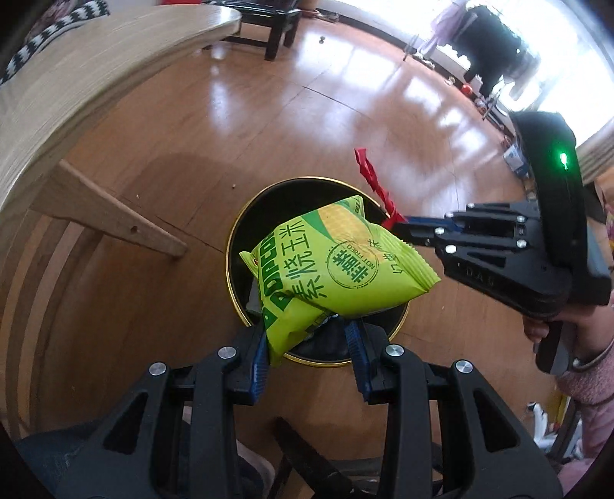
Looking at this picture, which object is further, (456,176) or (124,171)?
(456,176)

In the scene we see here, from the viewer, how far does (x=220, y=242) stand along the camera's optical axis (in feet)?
1.727

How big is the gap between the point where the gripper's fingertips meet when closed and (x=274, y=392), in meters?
0.453

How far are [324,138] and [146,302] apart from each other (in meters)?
0.740

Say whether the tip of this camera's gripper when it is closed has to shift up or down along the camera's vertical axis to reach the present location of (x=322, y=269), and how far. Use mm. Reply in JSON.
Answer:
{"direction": "up", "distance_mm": 27}

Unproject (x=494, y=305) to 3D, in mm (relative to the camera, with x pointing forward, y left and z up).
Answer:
(752, -794, -236)

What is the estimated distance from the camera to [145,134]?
56.4 centimetres

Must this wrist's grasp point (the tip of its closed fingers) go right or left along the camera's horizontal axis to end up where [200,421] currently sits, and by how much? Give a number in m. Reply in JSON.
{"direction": "left", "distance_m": 0.028}

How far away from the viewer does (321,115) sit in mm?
816

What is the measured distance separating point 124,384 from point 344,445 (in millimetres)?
554

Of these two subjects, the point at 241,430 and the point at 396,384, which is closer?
the point at 396,384

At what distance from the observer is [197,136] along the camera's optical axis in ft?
2.025

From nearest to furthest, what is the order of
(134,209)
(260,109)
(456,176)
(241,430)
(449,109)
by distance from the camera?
(241,430)
(134,209)
(260,109)
(456,176)
(449,109)

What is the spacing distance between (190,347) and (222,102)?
80.1 cm

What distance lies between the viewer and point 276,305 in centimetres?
9.6

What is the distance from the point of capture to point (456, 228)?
17.1 cm

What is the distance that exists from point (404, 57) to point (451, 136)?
148.2 centimetres

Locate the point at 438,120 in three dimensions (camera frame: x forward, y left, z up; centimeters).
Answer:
(122.5, -87.0, 85.9)

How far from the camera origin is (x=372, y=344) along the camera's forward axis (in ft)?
0.284

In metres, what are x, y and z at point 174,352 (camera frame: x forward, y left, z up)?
(0.410, 0.282, -0.219)

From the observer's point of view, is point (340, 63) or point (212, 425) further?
point (340, 63)

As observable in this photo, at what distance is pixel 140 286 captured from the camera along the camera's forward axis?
434mm

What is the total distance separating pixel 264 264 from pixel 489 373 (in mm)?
1029

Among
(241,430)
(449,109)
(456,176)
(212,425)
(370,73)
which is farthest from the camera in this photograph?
(449,109)

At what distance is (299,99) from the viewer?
2.717 feet

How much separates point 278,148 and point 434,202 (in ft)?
2.054

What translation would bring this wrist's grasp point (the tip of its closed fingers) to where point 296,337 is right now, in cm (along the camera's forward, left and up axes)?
(-3.5, 0.5, -0.2)
